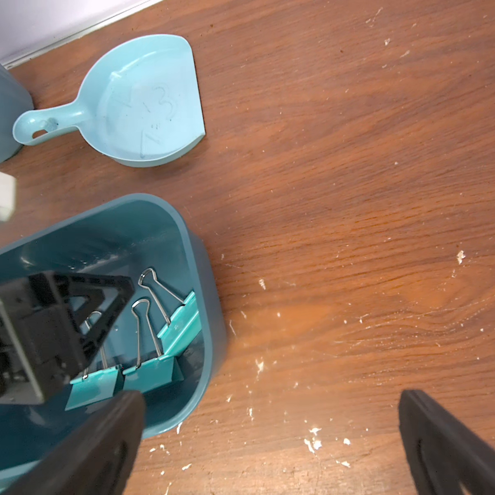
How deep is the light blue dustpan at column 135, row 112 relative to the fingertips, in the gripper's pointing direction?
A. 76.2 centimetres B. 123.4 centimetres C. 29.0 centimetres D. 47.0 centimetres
C

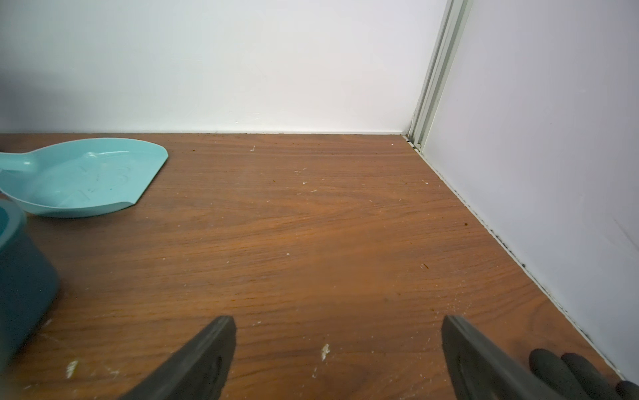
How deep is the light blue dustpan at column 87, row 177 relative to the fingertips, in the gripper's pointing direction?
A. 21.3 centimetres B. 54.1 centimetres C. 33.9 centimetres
A

